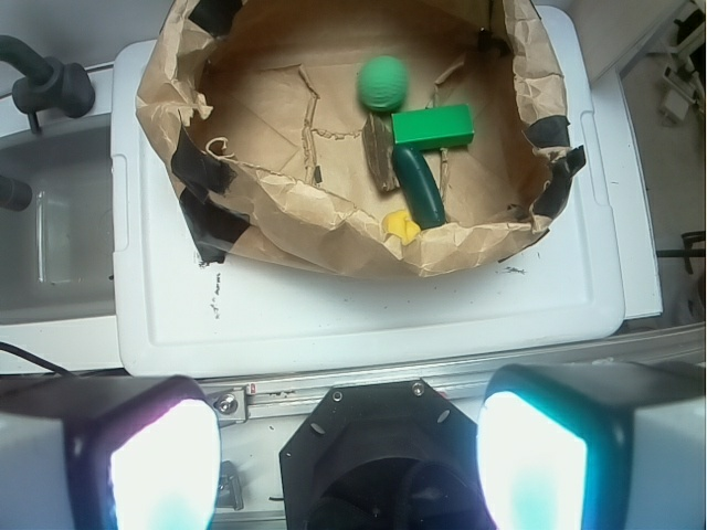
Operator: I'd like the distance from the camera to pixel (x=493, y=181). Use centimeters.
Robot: 28.1 centimeters
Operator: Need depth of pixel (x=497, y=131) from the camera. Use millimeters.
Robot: 283 millimeters
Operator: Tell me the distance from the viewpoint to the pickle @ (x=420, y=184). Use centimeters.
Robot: 26.4 centimeters
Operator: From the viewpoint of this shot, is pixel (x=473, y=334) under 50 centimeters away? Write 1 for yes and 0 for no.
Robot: 1
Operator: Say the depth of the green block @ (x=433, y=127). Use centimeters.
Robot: 27.2 centimeters
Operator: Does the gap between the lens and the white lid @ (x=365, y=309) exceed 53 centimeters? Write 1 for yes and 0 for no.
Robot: 0
